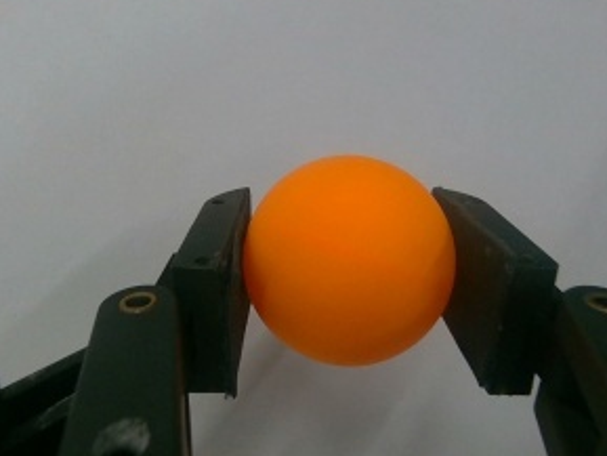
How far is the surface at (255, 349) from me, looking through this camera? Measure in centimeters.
Approx. 13.1 cm.
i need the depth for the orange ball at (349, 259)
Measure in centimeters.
Approx. 8.2 cm.
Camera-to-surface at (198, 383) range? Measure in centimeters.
Approx. 8.1 cm.
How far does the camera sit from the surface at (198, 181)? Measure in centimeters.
Approx. 15.4 cm.
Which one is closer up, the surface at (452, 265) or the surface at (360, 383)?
The surface at (452, 265).
